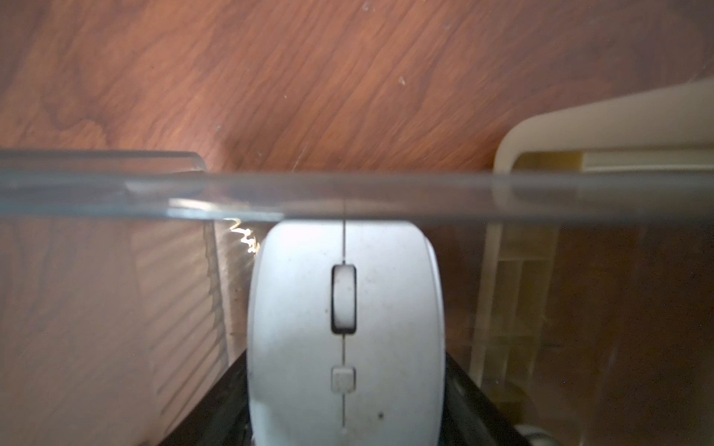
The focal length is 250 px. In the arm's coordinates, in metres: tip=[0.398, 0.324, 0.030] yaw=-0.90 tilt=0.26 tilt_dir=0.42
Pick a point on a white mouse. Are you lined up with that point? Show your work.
White mouse: pixel (335, 346)
Going straight down, the gripper lands at: (347, 334)
Offset right in the picture ≈ -0.006 m
Offset up in the picture ≈ 0.026 m (as if seen from straight overhead; perspective puts the point's pixel below the landing spot)
Picture right, in the arm's axes = (cos(yaw), sin(yaw)) = (cos(-0.90), sin(-0.90)) = (0.622, -0.783)
Picture up, in the arm's axes = (-sin(yaw), cos(yaw)) = (0.783, 0.622)
Move = offset right * picture right + offset up * picture up = -0.006 * (0.622, -0.783) + 0.026 * (0.783, 0.622) = (0.017, 0.021) m
Target = tip + move = (0.398, 0.324) + (0.017, 0.021) = (0.415, 0.345) m
Distance to move = sqrt(0.017^2 + 0.021^2) = 0.027 m
Lined up (within 0.02 m)? 0.027 >= 0.02, so no
